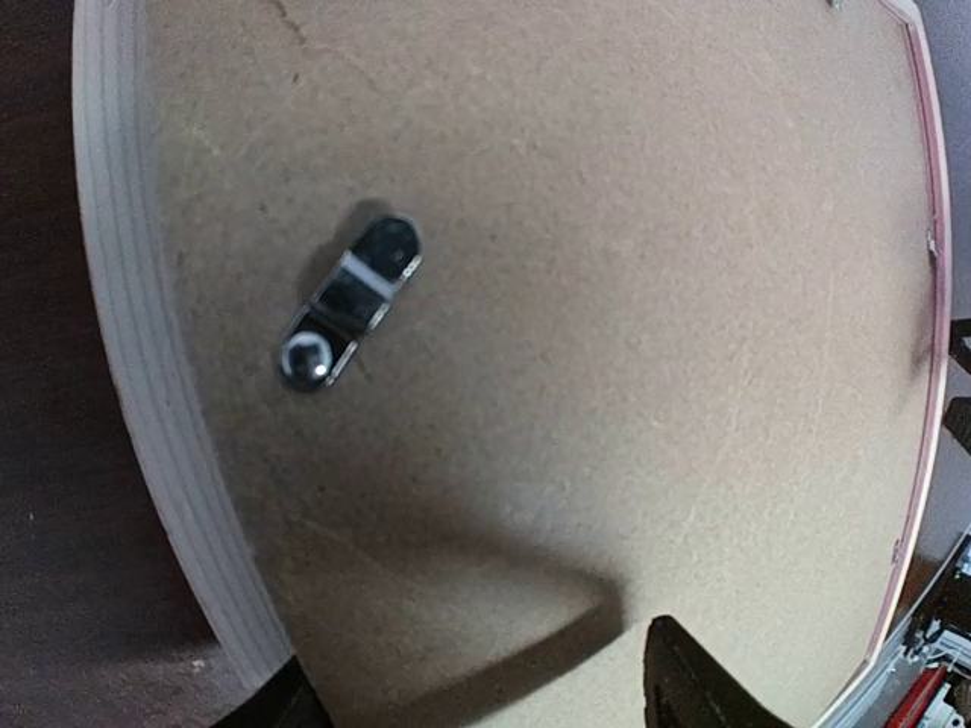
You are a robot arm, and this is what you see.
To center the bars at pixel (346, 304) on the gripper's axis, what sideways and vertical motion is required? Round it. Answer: Move the gripper 2 centimeters to the left and 7 centimeters up.
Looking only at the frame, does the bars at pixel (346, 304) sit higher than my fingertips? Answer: Yes.
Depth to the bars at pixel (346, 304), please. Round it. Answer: It's 6 centimeters away.
